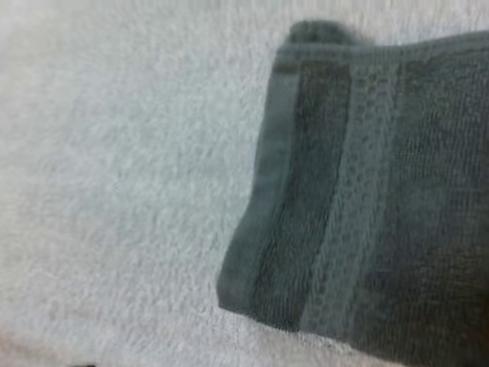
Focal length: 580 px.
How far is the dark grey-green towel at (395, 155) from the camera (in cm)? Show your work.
True size ≈ 14.0 cm
Opposite edges: (348, 342), (425, 42)
Size in pixels = √((425 - 348)² + (342 - 42)²) = 310 px
Depth = focal length · true size / size in pixels = 580 · 14.0 / 310 = 26.2 cm
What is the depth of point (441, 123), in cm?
25.9
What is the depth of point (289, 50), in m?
0.304
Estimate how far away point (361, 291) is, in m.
0.265
